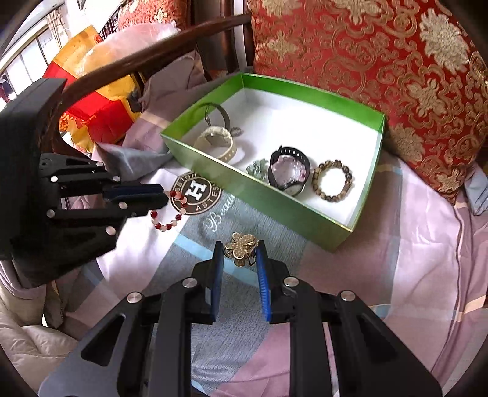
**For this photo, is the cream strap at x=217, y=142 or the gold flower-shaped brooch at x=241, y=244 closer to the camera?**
The gold flower-shaped brooch.

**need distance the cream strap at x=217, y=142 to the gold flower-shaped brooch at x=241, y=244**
About 21.7 cm.

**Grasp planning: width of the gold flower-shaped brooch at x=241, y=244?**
About 2.0 cm.

